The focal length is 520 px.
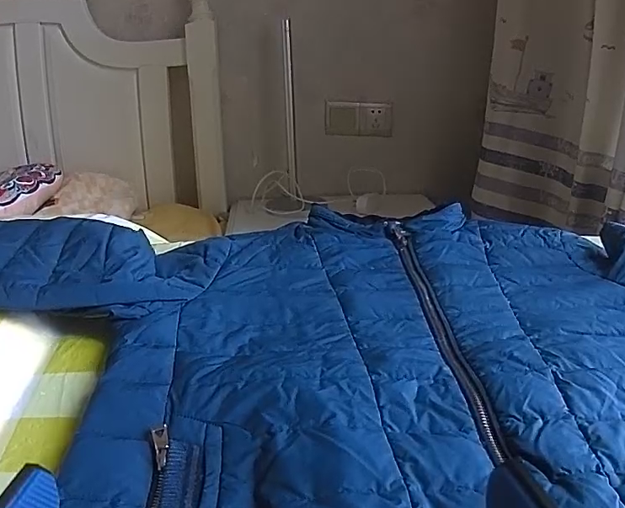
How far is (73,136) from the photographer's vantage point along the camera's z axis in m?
1.222

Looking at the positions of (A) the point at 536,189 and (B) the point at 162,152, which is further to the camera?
(B) the point at 162,152

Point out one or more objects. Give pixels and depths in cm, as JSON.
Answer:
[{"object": "curtain", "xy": [595, 21], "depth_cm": 80.3}, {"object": "blue quilted zip jacket", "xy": [343, 408], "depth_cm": 31.1}]

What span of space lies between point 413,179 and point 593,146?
23.63 inches

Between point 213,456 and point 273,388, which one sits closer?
point 213,456

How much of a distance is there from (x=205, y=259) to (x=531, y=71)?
2.846ft

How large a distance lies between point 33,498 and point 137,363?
0.285 m

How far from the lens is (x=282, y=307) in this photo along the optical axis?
0.463 metres

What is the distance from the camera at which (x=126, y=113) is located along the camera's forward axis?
48.22 inches

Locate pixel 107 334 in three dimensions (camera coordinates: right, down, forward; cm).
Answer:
(-18.0, 6.8, 42.9)

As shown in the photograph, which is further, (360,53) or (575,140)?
(360,53)

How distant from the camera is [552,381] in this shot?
33.3 cm

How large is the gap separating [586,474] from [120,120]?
1261mm

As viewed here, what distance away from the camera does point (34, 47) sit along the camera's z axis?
1.121 metres

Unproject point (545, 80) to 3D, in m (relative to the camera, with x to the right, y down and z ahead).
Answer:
(0.505, -0.387, 1.008)

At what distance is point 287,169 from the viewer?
1.355 meters

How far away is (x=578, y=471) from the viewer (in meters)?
0.251

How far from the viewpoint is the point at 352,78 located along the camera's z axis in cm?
129.9
